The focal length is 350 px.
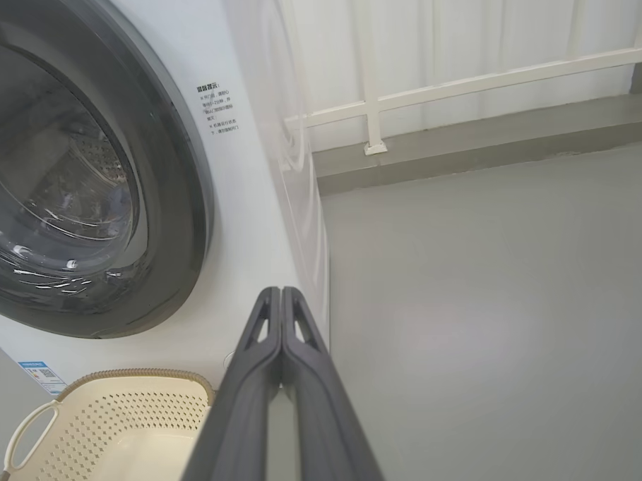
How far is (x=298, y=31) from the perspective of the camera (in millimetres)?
1137

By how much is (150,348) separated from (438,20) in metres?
1.219

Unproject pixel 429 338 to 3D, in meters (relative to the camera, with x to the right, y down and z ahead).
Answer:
(0.199, 0.184, 0.668)

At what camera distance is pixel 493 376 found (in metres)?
0.580

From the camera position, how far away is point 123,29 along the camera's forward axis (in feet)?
0.925

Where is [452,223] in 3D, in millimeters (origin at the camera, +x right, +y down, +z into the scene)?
(342, -41, 980)

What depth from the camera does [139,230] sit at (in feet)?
1.265

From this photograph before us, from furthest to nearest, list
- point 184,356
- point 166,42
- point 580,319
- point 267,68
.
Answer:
point 580,319 > point 184,356 > point 267,68 > point 166,42

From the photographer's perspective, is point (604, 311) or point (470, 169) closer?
point (604, 311)

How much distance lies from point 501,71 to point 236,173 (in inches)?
45.52

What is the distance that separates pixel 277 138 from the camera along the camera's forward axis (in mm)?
422

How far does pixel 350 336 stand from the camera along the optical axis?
0.698 metres

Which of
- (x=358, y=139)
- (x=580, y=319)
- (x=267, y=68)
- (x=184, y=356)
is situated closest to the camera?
(x=267, y=68)

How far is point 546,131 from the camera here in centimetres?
116.5

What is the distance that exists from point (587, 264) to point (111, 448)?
0.986 meters

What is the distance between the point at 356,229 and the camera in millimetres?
1045

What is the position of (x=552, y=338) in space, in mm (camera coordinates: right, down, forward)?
(391, 168, 627)

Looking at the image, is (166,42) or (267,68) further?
(267,68)

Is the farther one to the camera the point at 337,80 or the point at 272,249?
the point at 337,80

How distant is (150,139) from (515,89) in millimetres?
1343

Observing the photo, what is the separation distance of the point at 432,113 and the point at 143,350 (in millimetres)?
1239

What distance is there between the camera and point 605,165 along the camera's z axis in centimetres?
108.0

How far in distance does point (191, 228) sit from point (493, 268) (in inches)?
26.71
